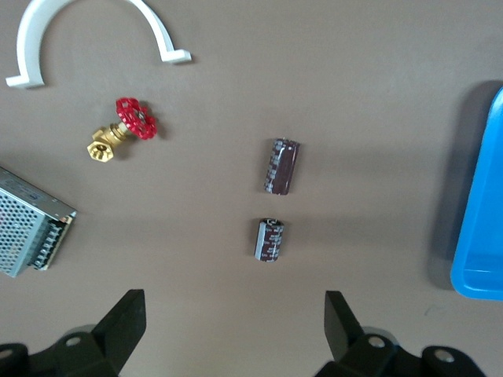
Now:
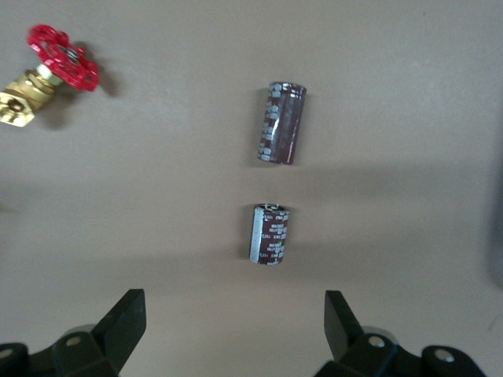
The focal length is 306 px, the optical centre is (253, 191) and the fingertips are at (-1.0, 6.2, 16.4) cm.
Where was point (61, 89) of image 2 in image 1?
[129, 133]
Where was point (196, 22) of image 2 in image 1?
[225, 90]
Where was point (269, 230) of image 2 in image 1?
[269, 239]
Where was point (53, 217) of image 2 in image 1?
[118, 221]
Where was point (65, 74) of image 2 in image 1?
[137, 131]
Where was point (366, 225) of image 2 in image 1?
[339, 236]
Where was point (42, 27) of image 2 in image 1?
[124, 99]
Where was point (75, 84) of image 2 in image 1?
[143, 136]
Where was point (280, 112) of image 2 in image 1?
[280, 160]
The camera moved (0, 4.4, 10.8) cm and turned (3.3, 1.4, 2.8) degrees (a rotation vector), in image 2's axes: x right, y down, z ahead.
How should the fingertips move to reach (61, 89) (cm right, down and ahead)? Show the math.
In image 1: (129, 133)
Lens distortion: small
Without the rotation = (129, 133) rotated by (-3.3, -1.4, -2.8) degrees = (119, 157)
Shift in y = 157 - 89 = 68 px
Pixels from centre = 157 - 191 = -34 px
Depth = (focal length * move down - pixels from centre * move ahead) / shift = (306 * 4.4 - (-34) * 10.8) / 68 = (1346.4 - (-367.2)) / 68 = 1713.6 / 68 = 25.2 cm
Right of the camera ≈ -16.0 cm
Down from the camera ≈ -8.6 cm
Offset = (right, down, depth) - fingertips = (-16.0, -8.6, 25.2) - (-1.0, 6.2, 16.4) = (-15.0, -14.8, 8.8) cm
Would closing now pinch that exact spot? no
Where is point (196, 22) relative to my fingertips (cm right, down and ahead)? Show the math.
In image 1: (225, 90)
Lens distortion: small
Without the rotation = (225, 90) rotated by (-3.3, -1.4, -2.8) degrees = (214, 111)
Shift in y = 111 - 22 = 89 px
Pixels from centre = 111 - 191 = -80 px
Depth = (focal length * move down - pixels from centre * move ahead) / shift = (306 * 4.4 - (-80) * 10.8) / 89 = (1346.4 - (-864)) / 89 = 2210.4 / 89 = 24.8 cm
Right of the camera ≈ -4.7 cm
Down from the camera ≈ -13.9 cm
Offset = (right, down, depth) - fingertips = (-4.7, -13.9, 24.8) - (-1.0, 6.2, 16.4) = (-3.7, -20.1, 8.4) cm
Would closing now pinch that exact spot? no
